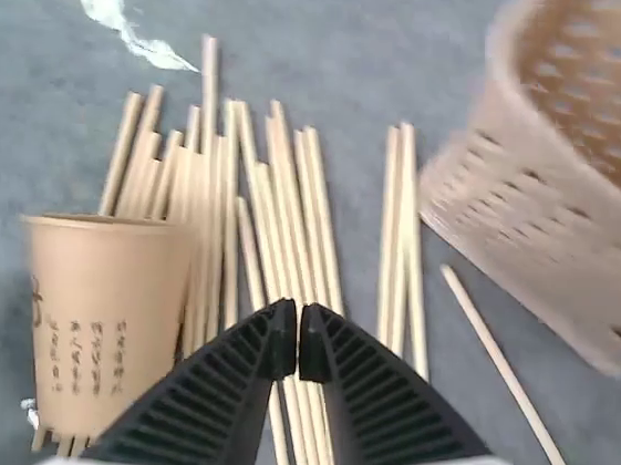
**Question:** Camera-wise, the chopsticks at 261,190 or the basket at 569,179, which is closer?
**Answer:** The basket

**Question:** Camera-wise, the spot at 195,184 or the cup at 99,301, which is closer?
**Answer:** The cup at 99,301

**Question:** Camera-wise, the spot at 161,82 or the spot at 386,425, which is closer?
**Answer:** The spot at 386,425

**Question:** Camera-wise, the spot at 65,212 or the spot at 137,417, which is closer?
**Answer:** The spot at 137,417

